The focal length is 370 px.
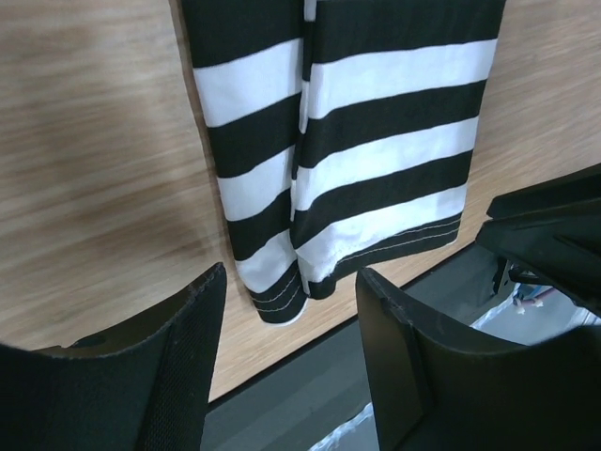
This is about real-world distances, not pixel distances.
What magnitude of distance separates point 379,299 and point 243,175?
0.067 meters

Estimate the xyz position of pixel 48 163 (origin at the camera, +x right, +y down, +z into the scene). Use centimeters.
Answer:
(-7.4, -1.9, 10.7)

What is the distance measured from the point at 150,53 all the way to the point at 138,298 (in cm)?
8.9

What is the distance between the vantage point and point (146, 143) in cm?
12.0

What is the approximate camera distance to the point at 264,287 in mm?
162

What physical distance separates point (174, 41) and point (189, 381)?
0.098 meters

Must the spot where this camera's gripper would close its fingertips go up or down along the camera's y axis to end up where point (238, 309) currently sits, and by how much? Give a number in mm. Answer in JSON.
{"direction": "down", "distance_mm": 21}

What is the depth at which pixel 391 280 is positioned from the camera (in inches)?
9.66

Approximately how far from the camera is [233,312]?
17.6 centimetres

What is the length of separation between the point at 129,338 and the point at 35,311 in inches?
2.85

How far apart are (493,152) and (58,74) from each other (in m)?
0.246

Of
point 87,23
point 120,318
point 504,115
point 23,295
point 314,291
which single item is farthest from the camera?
point 504,115

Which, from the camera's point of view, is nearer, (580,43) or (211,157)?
(211,157)

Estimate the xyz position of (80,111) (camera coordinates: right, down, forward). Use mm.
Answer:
(-64, -34, 105)

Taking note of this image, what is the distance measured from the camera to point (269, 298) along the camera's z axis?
16.4 centimetres

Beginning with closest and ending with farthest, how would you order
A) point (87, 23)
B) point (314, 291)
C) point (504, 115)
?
point (87, 23), point (314, 291), point (504, 115)

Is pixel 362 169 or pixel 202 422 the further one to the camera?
pixel 362 169

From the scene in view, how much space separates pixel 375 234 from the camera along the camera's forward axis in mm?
195

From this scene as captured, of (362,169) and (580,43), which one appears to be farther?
(580,43)

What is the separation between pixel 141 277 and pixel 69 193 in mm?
42

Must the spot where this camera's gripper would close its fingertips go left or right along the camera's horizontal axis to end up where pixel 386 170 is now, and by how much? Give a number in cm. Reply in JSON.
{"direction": "right", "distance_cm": 4.5}

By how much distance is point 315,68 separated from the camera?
0.416 ft

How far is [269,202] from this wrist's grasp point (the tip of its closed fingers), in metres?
0.030

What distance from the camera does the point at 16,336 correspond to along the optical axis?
123mm

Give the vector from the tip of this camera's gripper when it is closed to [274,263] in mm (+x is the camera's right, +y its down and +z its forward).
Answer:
(-8, -2, 14)

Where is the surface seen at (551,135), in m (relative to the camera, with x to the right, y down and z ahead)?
(0.198, -0.072, 0.288)

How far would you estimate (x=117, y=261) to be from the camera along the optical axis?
132mm
